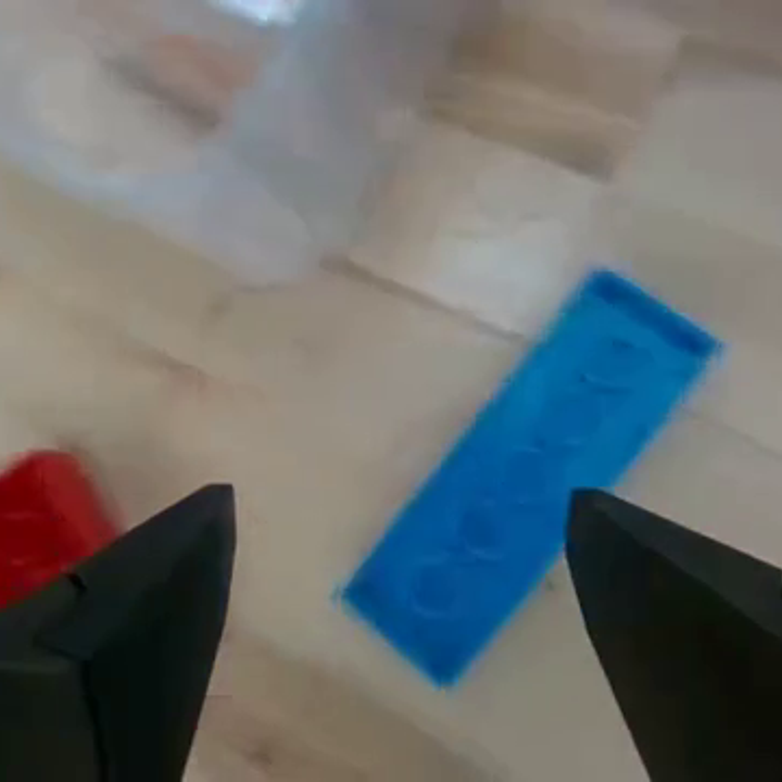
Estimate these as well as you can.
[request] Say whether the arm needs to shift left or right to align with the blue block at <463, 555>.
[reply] right
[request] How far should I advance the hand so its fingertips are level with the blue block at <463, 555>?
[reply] 4.0 centimeters
